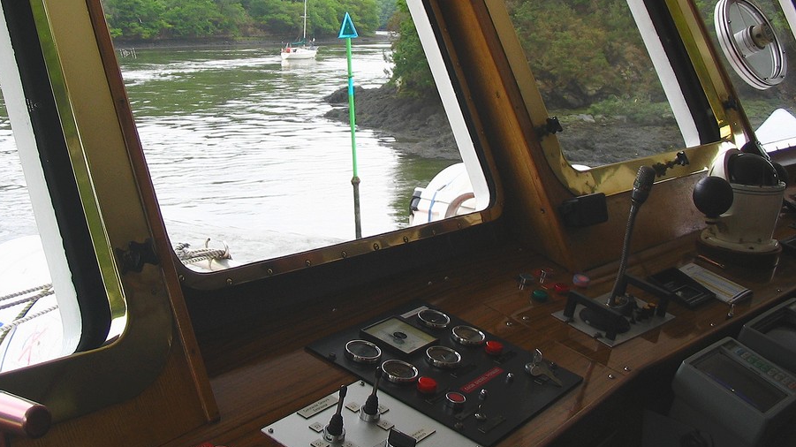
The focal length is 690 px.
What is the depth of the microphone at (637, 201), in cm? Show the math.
Edge pixels: (648, 165), (611, 307)
Actual size across the line of sight ≈ 35.4 cm
Size in the image = √((648 - 611)² + (307 - 165)²) = 147 px
Distance = focal length × actual size / size in the image = 690 × 35.4 / 147 = 166.2 cm
